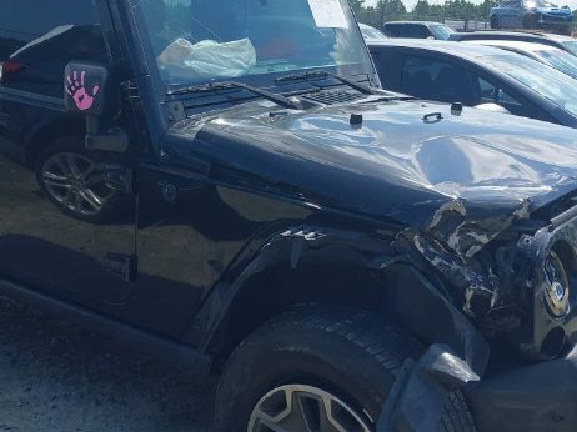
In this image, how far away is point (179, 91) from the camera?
3632 millimetres

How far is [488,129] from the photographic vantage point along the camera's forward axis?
3852 mm

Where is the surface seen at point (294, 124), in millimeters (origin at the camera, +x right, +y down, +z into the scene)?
(22, -365, 3610)

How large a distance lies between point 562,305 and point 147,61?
1.80m

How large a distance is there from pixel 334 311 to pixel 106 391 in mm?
1792

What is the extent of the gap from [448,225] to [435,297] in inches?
9.2

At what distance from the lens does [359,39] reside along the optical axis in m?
4.94

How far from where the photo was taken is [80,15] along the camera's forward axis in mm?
3782

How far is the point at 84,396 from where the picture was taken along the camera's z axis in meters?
4.40

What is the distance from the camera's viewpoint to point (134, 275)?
3.69m

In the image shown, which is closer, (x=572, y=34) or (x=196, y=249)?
(x=196, y=249)

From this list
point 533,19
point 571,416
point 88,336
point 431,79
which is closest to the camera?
point 571,416

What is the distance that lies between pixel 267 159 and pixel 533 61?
5.35m

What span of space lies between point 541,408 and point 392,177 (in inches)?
33.9

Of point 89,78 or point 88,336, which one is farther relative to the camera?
point 88,336

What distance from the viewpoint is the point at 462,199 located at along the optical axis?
2953 mm

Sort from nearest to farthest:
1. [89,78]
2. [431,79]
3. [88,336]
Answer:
1. [89,78]
2. [88,336]
3. [431,79]

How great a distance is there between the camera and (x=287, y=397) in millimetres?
3137

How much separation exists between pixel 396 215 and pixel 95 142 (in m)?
1.32

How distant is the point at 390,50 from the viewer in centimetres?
770

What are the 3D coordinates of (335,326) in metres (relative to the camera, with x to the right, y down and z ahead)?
(0.15, 0.36, 3.00)

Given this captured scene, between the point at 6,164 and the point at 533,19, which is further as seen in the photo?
the point at 533,19

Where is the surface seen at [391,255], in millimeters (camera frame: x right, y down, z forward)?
(326, 124, 2907)
